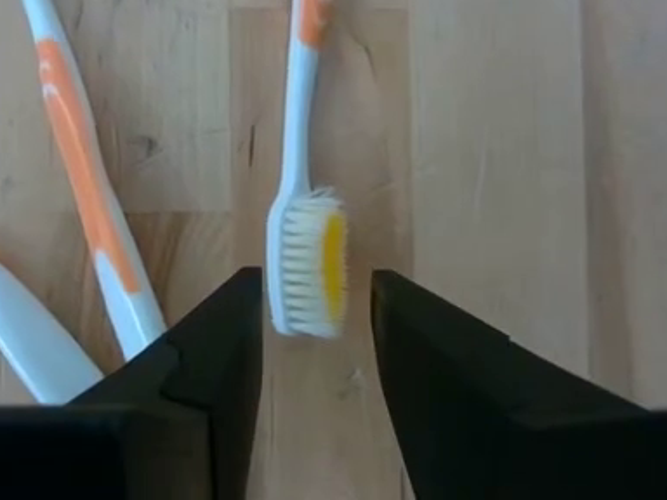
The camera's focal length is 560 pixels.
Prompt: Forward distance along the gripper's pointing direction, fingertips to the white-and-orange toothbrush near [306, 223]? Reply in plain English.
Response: The forward offset of the white-and-orange toothbrush near [306, 223] from the gripper's fingertips along the approach axis is 16 millimetres.

